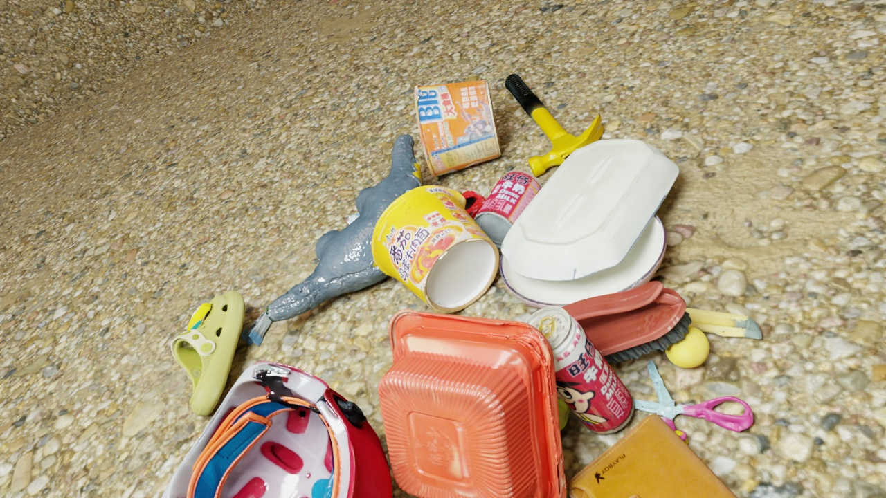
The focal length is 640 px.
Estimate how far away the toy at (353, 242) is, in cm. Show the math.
Edge pixels: (413, 140), (271, 321)
True size ≈ 32.5 cm
Size in the image = √((413 - 271)² + (321 - 140)²) = 230 px
Distance = focal length × true size / size in the image = 640 × 32.5 / 230 = 90.4 cm
